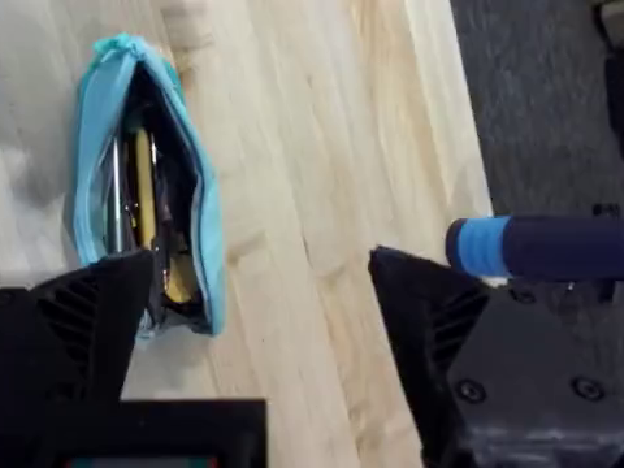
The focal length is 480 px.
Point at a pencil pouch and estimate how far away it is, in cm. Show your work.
Pixel: (144, 206)
Opposite edges: (139, 38), (152, 336)
Apparent size = √((152 - 139)² + (336 - 38)²) = 298 px
Real size ≈ 21.0 cm
Distance = focal length · real size / apparent size = 480 · 21.0 / 298 = 33.8 cm
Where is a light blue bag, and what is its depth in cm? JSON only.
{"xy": [128, 59], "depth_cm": 31.2}
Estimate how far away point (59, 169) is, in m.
0.372
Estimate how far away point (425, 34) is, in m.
0.595
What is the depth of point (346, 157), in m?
0.521
